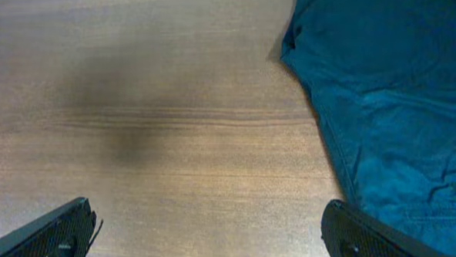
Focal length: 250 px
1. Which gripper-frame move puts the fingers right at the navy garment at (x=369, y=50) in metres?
0.240m to the right; 0.011m up; 0.310m forward
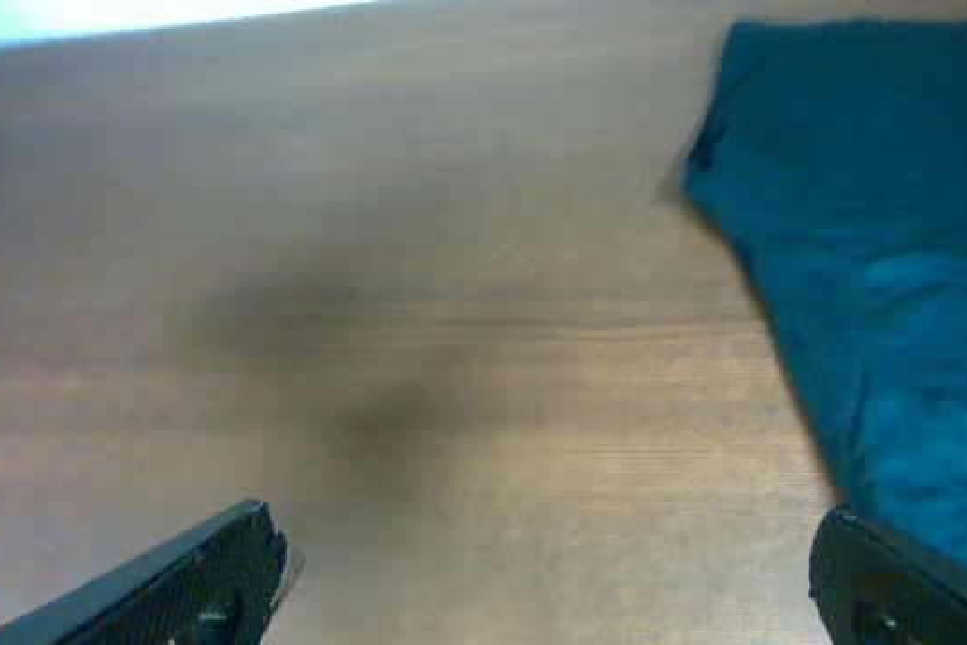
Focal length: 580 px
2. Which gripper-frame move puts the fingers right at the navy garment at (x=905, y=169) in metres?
0.244m to the right; 0.002m up; 0.331m forward
